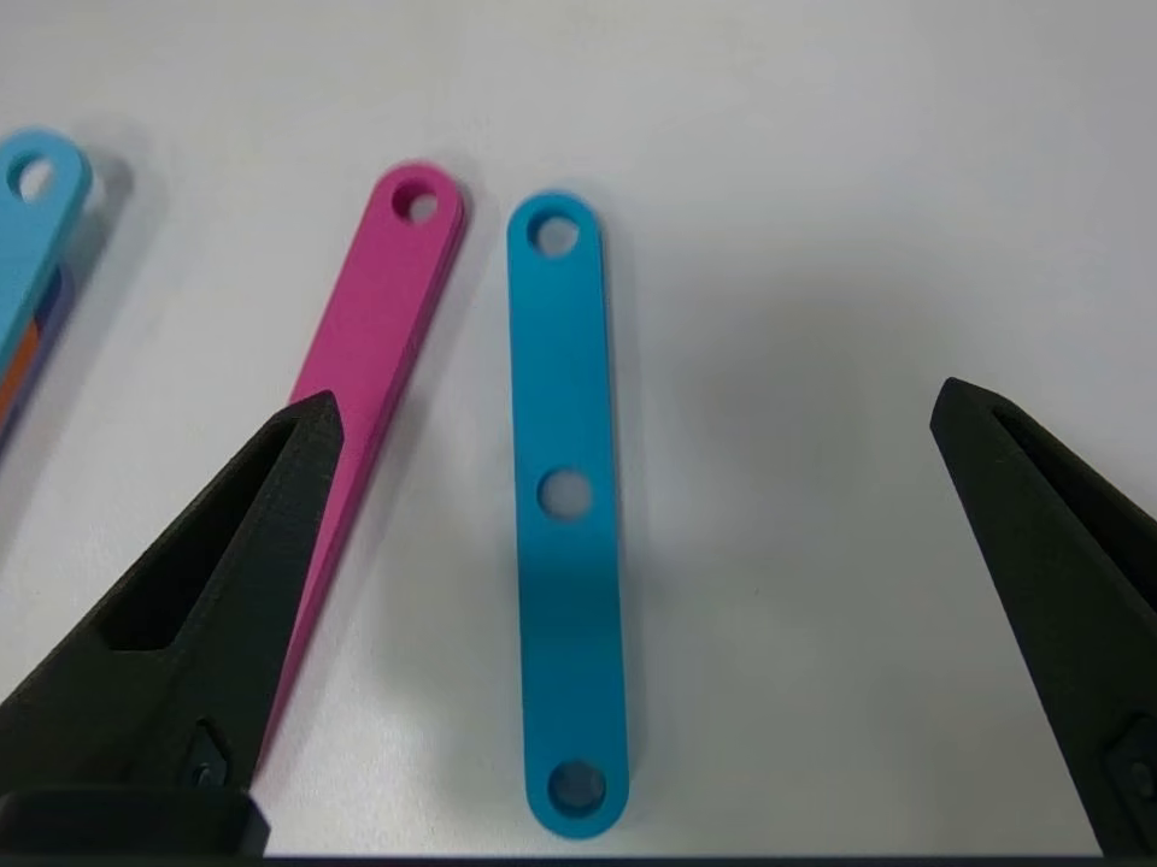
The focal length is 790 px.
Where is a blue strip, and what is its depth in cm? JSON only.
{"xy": [563, 411], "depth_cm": 14.7}
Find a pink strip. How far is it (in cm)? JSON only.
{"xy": [359, 359], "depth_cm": 14.9}
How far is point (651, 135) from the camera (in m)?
0.164
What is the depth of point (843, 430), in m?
0.151
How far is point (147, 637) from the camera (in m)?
0.084
